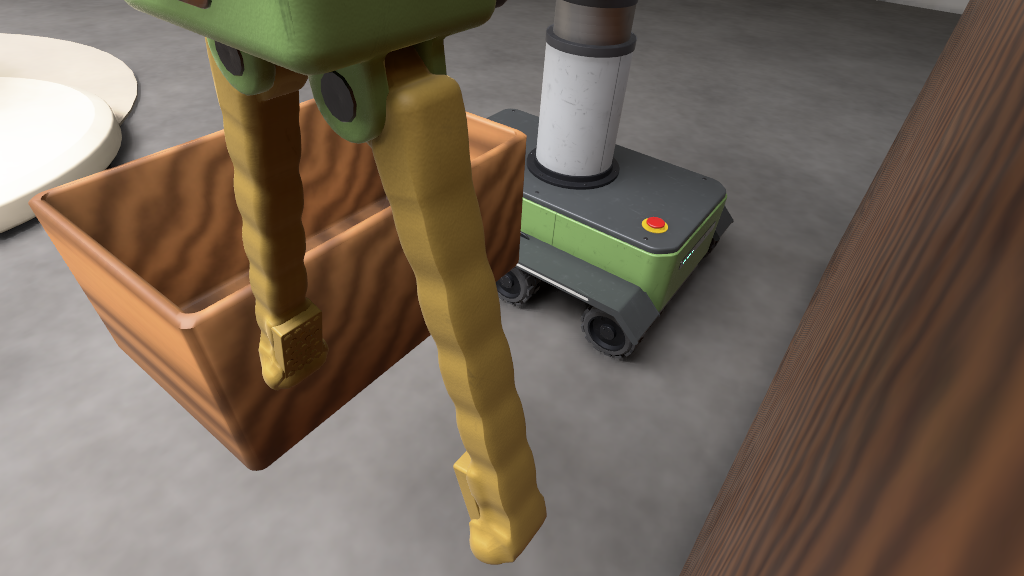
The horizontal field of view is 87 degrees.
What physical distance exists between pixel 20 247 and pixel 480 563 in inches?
50.52

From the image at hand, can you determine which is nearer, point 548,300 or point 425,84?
point 425,84

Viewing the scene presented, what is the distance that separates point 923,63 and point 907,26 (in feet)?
2.44

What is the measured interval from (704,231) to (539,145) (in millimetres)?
370

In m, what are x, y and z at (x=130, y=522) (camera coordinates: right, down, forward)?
(-0.549, 0.337, 0.774)

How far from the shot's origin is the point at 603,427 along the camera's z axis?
930 mm

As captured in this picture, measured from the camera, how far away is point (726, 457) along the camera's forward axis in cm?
89.6

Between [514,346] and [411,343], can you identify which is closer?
[411,343]

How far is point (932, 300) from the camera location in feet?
0.47

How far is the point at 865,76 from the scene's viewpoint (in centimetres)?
240.1

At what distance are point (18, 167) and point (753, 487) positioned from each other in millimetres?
1721

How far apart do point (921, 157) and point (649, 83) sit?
6.624 ft

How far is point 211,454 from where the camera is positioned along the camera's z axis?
0.86 metres

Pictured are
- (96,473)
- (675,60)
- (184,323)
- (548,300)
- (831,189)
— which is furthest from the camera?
(675,60)

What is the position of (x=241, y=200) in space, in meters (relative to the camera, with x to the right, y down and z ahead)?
(-0.077, -0.025, 0.154)

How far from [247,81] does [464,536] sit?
77.6 centimetres

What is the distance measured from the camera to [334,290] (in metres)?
0.32

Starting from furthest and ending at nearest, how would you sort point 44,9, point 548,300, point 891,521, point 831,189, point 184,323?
point 44,9
point 831,189
point 548,300
point 184,323
point 891,521

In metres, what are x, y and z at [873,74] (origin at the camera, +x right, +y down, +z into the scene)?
(1.631, -0.963, 2.426)

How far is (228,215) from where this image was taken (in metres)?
0.43

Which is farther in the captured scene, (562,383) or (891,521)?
(562,383)

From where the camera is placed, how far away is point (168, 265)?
40.8 cm

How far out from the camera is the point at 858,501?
0.390 feet
